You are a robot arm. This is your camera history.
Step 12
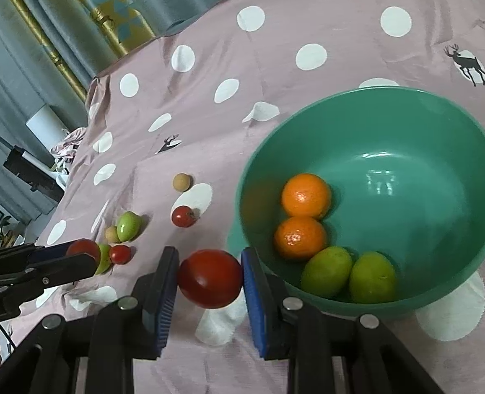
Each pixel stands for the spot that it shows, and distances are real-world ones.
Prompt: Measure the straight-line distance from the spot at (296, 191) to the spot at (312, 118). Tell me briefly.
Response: Estimated: 7.7 cm.

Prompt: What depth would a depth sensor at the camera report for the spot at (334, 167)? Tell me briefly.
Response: About 25.7 cm from the camera.

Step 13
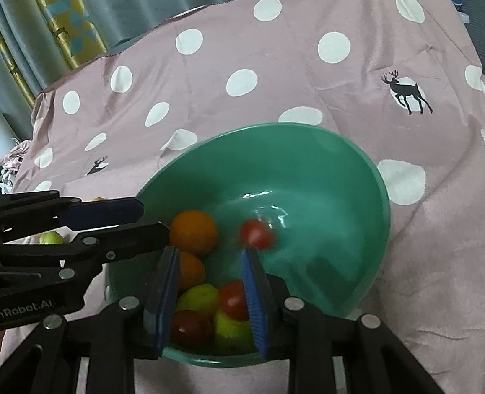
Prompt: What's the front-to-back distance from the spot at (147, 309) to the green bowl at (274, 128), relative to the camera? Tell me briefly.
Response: 15.7 cm behind.

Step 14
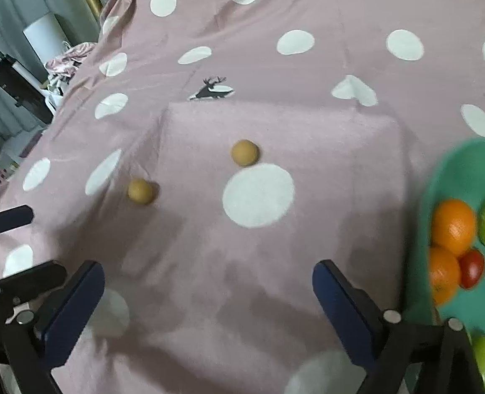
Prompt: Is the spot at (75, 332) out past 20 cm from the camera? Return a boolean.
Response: false

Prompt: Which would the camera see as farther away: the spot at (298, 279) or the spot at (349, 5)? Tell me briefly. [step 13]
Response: The spot at (349, 5) is deeper.

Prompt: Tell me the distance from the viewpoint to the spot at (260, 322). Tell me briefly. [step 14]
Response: About 17.1 cm from the camera.

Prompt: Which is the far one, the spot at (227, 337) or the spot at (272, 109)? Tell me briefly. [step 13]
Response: The spot at (272, 109).

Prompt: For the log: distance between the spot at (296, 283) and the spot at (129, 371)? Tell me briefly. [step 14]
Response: Around 13.5 cm, point to point.

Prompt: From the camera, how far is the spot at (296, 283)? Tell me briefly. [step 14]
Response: The spot at (296, 283) sits about 18.0 cm away.

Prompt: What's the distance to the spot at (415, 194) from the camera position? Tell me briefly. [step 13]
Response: 22.3 cm, roughly.

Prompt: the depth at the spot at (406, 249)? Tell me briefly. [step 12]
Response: Approximately 17.8 cm.

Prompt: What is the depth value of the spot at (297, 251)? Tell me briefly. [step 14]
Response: Roughly 19.5 cm from the viewpoint.

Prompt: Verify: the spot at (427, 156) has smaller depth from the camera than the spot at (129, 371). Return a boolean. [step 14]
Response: false

